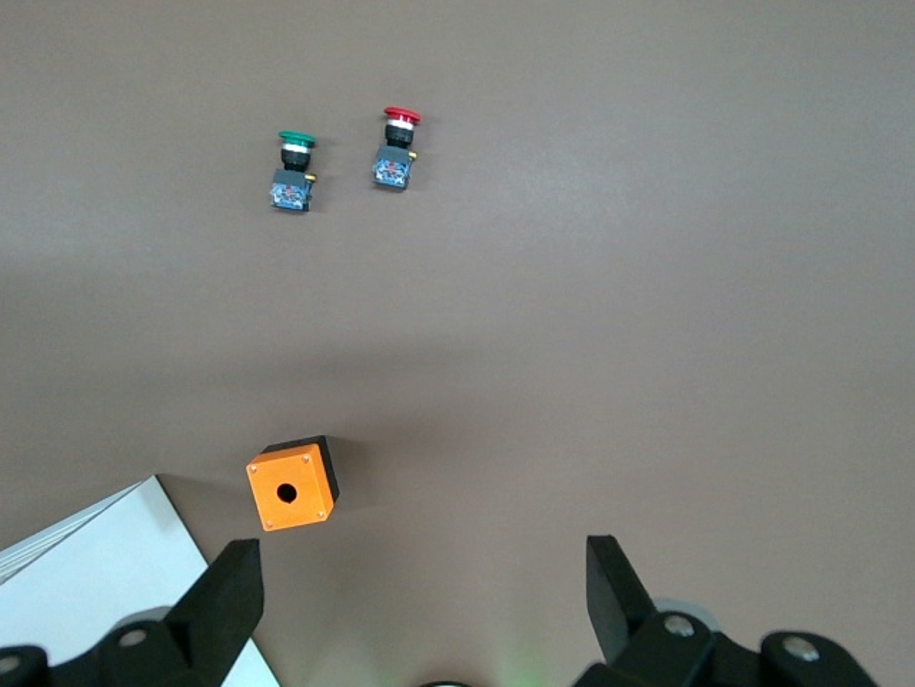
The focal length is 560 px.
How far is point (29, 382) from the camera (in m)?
0.641
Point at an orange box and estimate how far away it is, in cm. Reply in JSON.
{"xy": [293, 483], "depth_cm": 59.1}
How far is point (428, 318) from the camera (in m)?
0.625
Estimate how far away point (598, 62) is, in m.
0.579
